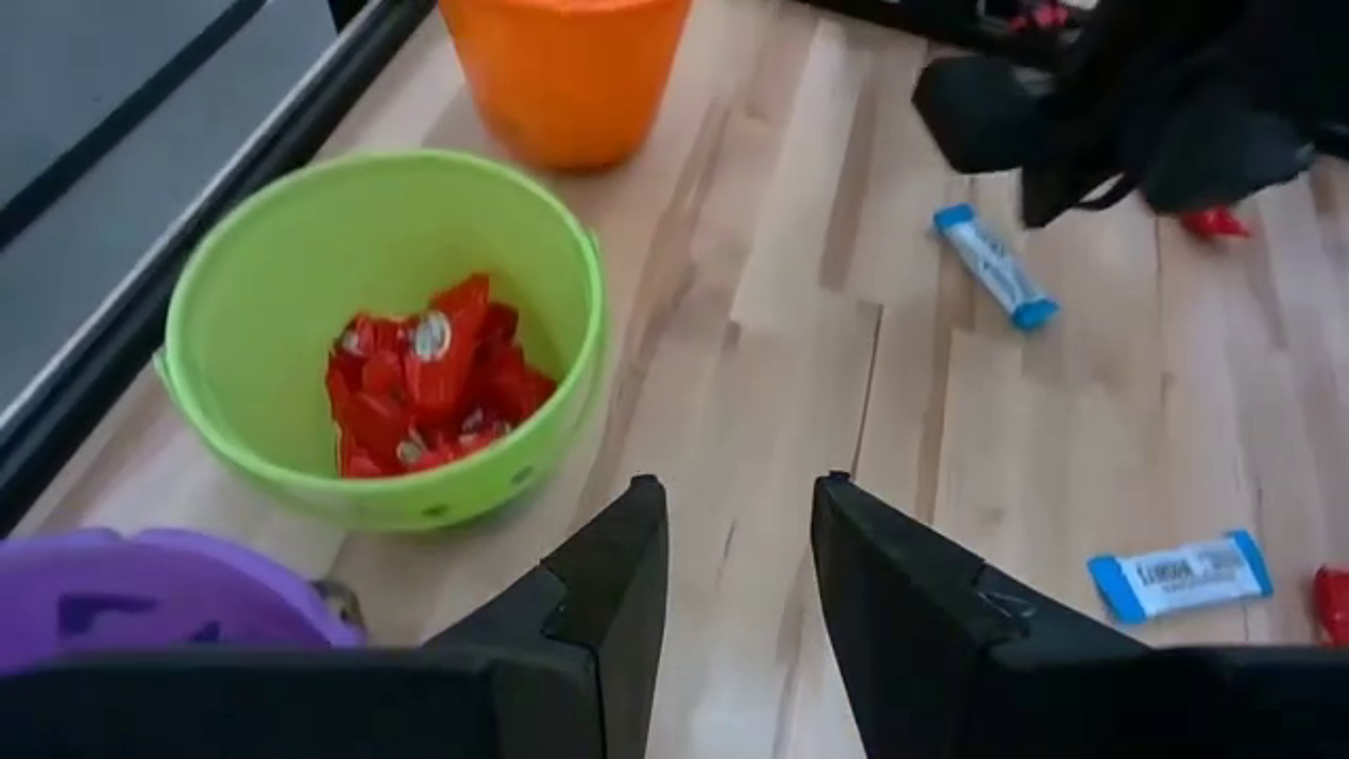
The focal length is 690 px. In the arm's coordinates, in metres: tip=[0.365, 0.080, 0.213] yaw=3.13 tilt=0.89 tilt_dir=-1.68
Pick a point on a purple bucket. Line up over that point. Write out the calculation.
Purple bucket: pixel (106, 591)
Spot straight below the gripper: (646, 686)
Gap right in the image ≈ -0.166 m
Gap up in the image ≈ 0.009 m
Image right, in the arm's axes = (cos(yaw), sin(yaw)) = (cos(3.13), sin(3.13)) = (-1.000, 0.012)
Image up, in the arm's axes = (-sin(yaw), cos(yaw)) = (-0.012, -1.000)
Move = gap right × image right + gap up × image up = -0.166 × (-1.000, 0.012) + 0.009 × (-0.012, -1.000) = (0.166, -0.011) m
Goal = tip + move = (0.365, 0.080) + (0.166, -0.011) = (0.531, 0.069) m
Length of the move = √(0.166² + (-0.011)²) = 0.166 m
Lined up already (within 0.02 m)? 0.166 ≥ 0.02, so no
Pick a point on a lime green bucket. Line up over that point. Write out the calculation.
Lime green bucket: pixel (372, 228)
Spot straight below the gripper: (646, 686)
Gap right in the image ≈ -0.130 m
Gap up in the image ≈ 0.169 m
Image right, in the arm's axes = (cos(yaw), sin(yaw)) = (cos(3.13), sin(3.13)) = (-1.000, 0.012)
Image up, in the arm's axes = (-sin(yaw), cos(yaw)) = (-0.012, -1.000)
Move = gap right × image right + gap up × image up = -0.130 × (-1.000, 0.012) + 0.169 × (-0.012, -1.000) = (0.128, -0.171) m
Goal = tip + move = (0.365, 0.080) + (0.128, -0.171) = (0.493, -0.091) m
Length of the move = √(0.128² + (-0.171)²) = 0.214 m
Lined up already (within 0.02 m)? 0.214 ≥ 0.02, so no
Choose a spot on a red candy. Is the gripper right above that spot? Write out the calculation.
Red candy: pixel (433, 380)
Spot straight below the gripper: (646, 686)
Gap right in the image ≈ -0.097 m
Gap up in the image ≈ 0.108 m
Image right, in the arm's axes = (cos(yaw), sin(yaw)) = (cos(3.13), sin(3.13)) = (-1.000, 0.012)
Image up, in the arm's axes = (-sin(yaw), cos(yaw)) = (-0.012, -1.000)
Move = gap right × image right + gap up × image up = -0.097 × (-1.000, 0.012) + 0.108 × (-0.012, -1.000) = (0.096, -0.109) m
Goal = tip + move = (0.365, 0.080) + (0.096, -0.109) = (0.461, -0.029) m
Length of the move = √(0.096² + (-0.109)²) = 0.145 m
Lined up (within 0.02 m)? 0.145 ≥ 0.02, so no
